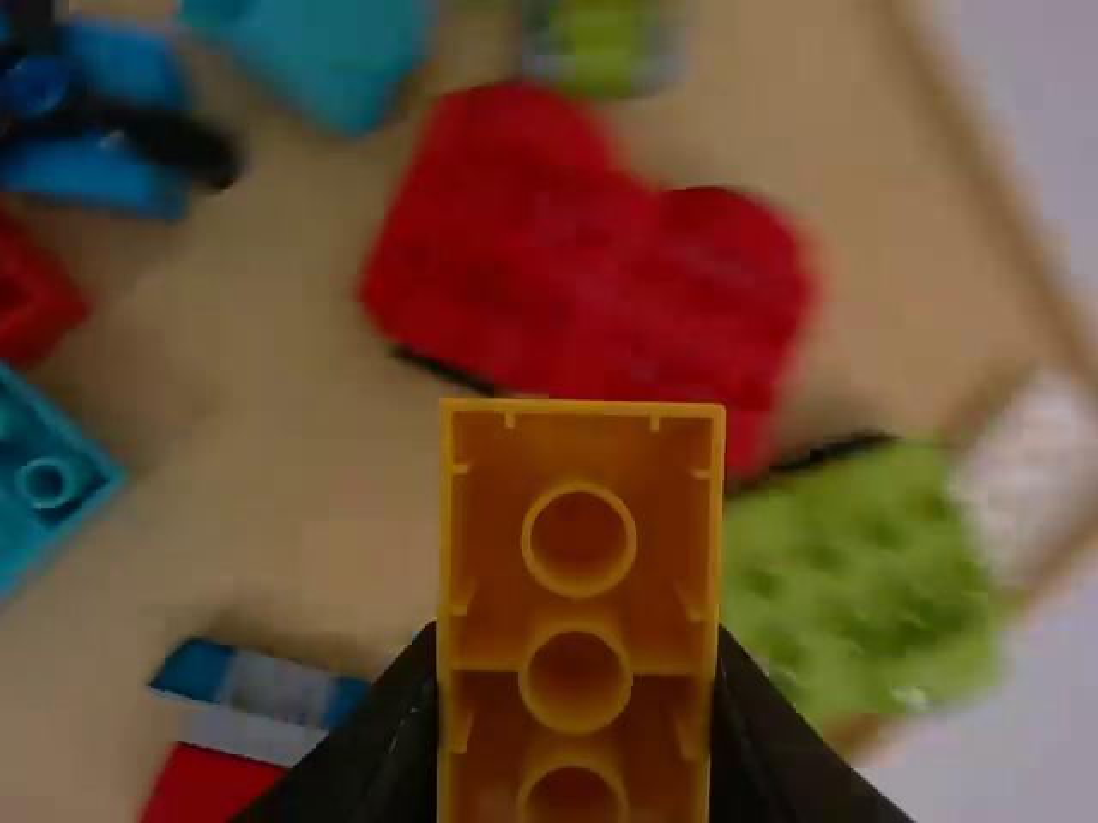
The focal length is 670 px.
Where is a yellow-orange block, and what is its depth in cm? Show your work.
Pixel: (577, 609)
Edges: (440, 610), (716, 616)
Size in pixels = √((716 - 440)² + (616 - 610)²) = 276 px
Real size ≈ 3.3 cm
Depth = focal length × real size / size in pixels = 670 × 3.3 / 276 = 8.0 cm
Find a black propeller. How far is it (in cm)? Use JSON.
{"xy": [52, 103], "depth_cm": 11.8}
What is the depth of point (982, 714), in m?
0.197
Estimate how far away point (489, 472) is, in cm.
8.4
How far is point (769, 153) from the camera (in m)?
0.170
